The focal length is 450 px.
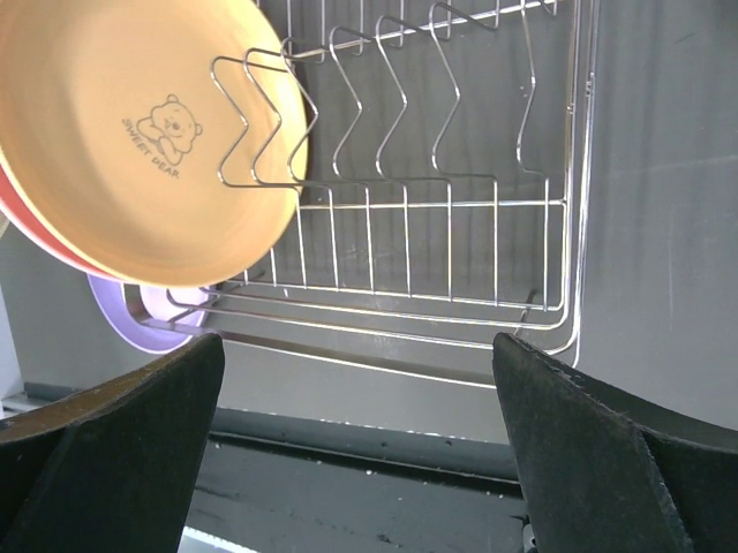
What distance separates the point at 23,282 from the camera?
63.3cm

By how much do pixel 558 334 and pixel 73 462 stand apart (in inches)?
11.09

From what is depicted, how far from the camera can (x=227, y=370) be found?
0.455 metres

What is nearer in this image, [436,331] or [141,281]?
[141,281]

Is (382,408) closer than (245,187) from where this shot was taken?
No

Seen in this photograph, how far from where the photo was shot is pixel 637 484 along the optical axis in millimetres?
71

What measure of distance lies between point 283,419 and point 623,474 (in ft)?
1.329

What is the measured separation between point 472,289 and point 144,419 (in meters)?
0.254

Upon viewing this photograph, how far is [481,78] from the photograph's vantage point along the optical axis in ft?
0.953

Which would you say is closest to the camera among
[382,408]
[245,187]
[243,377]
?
[245,187]

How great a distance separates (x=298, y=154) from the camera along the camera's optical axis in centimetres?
33.8

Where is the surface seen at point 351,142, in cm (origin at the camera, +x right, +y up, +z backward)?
(-1.4, 10.5, -34.4)

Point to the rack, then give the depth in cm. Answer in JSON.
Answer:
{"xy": [461, 206], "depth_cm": 31.1}

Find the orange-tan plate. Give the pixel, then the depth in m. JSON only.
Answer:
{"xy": [138, 127], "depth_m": 0.261}

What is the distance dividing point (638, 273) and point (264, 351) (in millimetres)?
312

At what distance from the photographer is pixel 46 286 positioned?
0.603m

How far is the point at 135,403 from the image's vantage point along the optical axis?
9.1 centimetres

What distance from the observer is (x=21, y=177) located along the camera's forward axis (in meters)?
0.208

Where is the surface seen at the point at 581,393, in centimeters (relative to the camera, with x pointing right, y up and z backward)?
(4.4, -2.3, -9.3)
